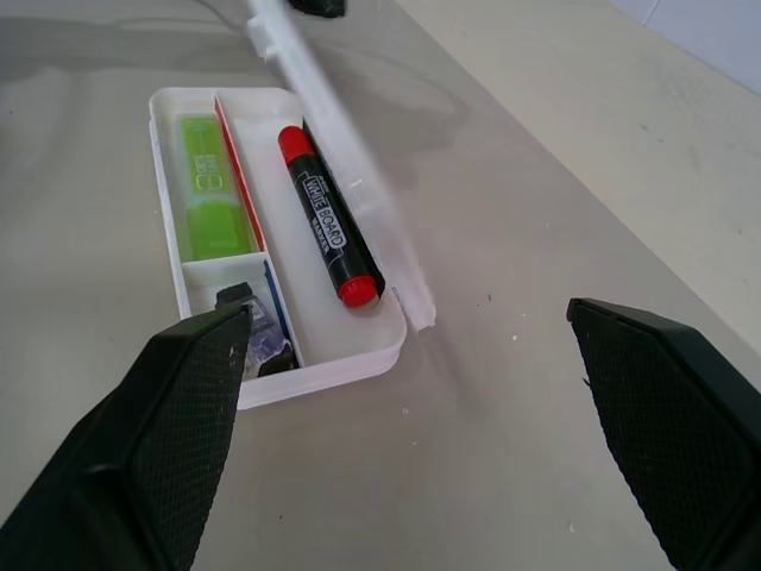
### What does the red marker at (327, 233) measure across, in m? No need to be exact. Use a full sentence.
The width across the red marker at (327, 233) works out to 0.02 m.

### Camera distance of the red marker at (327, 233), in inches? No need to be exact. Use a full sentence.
The camera is separated from the red marker at (327, 233) by 9 in.

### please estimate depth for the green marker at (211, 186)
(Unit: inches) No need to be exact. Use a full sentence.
The estimated depth of the green marker at (211, 186) from the camera is 9 in.

